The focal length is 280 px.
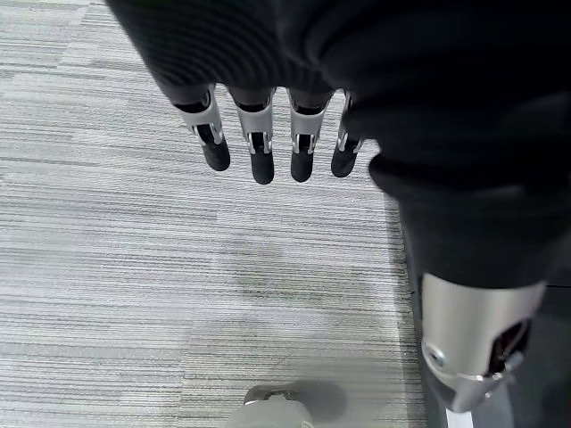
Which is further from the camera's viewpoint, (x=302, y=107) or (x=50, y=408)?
(x=50, y=408)

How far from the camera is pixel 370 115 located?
61 mm

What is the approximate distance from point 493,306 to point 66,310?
630 millimetres

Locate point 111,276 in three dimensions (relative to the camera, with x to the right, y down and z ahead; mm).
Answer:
(-335, 88, 521)

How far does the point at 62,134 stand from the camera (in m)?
0.621

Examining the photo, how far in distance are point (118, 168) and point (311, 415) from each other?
0.614m

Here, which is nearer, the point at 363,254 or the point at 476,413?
the point at 476,413

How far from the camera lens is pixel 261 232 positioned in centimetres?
57.9

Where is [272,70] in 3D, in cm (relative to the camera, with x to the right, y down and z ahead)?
(-0.5, -4.1, 7.3)

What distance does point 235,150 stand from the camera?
64.2cm

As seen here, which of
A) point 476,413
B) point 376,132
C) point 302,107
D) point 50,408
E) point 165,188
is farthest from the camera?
point 165,188

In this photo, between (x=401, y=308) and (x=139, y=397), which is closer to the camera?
(x=139, y=397)

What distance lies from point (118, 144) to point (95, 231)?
0.682 ft

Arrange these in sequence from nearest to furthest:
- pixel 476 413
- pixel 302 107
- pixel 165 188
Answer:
1. pixel 302 107
2. pixel 476 413
3. pixel 165 188

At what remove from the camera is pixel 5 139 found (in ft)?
1.988

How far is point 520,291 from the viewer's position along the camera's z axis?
61mm

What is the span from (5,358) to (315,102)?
0.652 m

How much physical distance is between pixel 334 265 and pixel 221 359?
10.69 inches

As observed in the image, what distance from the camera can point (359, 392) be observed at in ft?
1.605

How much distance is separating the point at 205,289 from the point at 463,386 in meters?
0.501

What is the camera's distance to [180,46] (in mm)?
68

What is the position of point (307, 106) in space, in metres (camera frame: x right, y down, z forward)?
(0.007, -0.056, 0.128)

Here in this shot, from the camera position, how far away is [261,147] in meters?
0.169
